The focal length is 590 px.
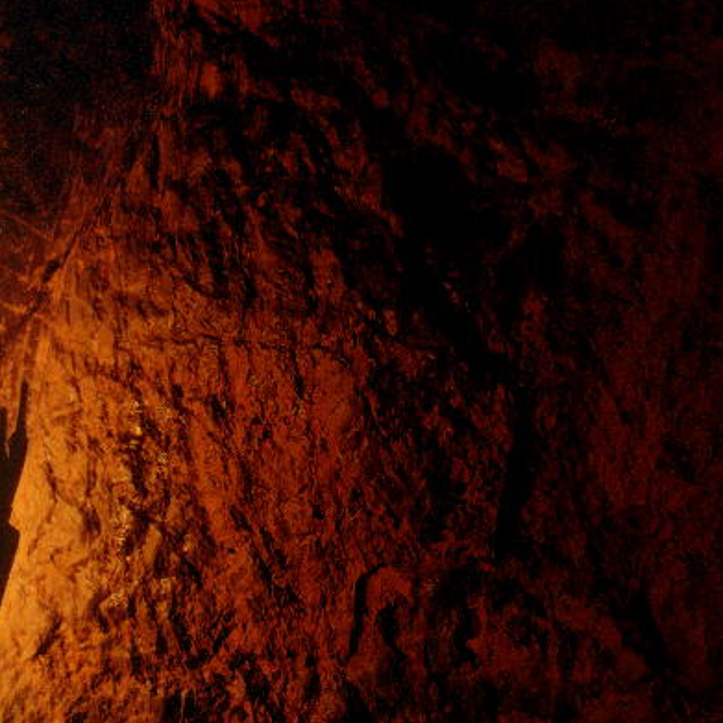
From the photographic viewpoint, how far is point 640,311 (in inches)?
59.2

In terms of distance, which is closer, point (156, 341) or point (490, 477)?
point (490, 477)

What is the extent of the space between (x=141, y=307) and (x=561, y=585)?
6.43ft

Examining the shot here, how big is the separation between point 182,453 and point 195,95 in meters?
1.36

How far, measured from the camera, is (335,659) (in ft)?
6.68

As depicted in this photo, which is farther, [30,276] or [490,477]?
[30,276]

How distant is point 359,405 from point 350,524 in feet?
1.34

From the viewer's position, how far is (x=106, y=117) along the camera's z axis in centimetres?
346

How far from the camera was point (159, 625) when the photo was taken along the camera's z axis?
2.34 metres

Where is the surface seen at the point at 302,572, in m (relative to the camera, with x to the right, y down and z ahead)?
(-0.22, 0.78, 2.10)

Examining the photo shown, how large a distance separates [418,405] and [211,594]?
1.21 meters

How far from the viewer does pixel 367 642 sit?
1978mm

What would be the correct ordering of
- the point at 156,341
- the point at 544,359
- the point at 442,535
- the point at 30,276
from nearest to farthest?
the point at 544,359, the point at 442,535, the point at 156,341, the point at 30,276

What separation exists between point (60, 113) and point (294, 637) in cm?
337

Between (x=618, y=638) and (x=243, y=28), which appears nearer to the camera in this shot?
(x=618, y=638)

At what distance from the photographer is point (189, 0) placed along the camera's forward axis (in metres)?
2.38

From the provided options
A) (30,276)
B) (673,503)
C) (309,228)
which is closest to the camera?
(673,503)

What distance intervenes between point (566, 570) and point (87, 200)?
307 centimetres

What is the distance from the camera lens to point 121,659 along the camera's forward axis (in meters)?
2.38

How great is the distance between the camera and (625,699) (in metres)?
1.47

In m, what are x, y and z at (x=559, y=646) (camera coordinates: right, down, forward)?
(0.58, 0.83, 1.61)

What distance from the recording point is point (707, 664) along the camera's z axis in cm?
129

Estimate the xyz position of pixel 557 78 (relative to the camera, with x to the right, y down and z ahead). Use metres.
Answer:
(0.53, -0.75, 1.71)
